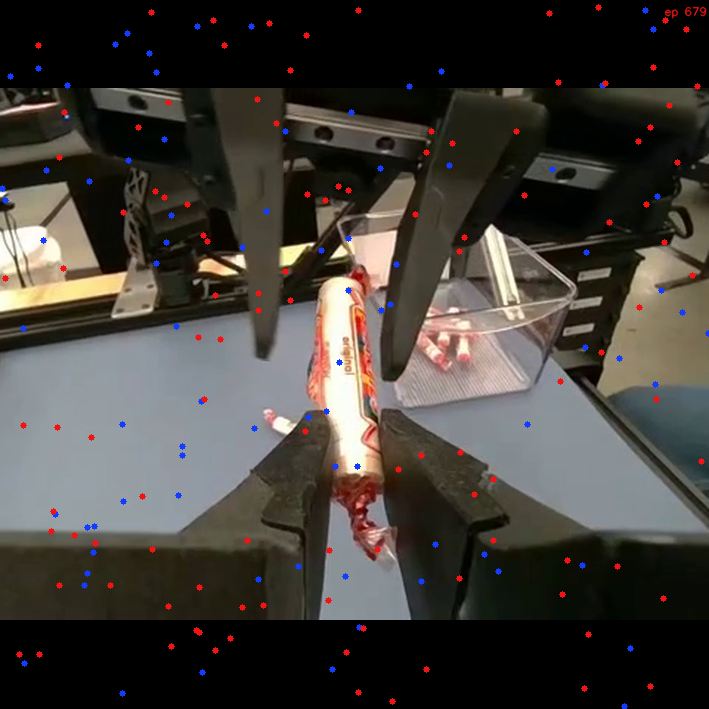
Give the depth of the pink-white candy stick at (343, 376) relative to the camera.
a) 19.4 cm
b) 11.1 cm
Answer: b)
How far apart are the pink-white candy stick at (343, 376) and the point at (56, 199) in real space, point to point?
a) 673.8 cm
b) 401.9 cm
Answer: b)
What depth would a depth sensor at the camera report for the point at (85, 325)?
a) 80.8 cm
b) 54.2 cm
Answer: b)
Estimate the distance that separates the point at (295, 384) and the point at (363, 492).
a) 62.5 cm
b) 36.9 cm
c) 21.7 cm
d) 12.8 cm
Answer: b)
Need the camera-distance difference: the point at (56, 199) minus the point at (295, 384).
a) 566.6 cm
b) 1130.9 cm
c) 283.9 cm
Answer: c)
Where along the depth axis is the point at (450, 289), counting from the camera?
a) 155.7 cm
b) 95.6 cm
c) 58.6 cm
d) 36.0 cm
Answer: c)
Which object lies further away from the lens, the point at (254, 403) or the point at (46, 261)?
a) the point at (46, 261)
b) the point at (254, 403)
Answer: a)
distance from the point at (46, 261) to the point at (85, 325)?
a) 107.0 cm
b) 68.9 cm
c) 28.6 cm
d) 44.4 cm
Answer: a)
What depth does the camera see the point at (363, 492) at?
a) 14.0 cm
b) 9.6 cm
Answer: b)
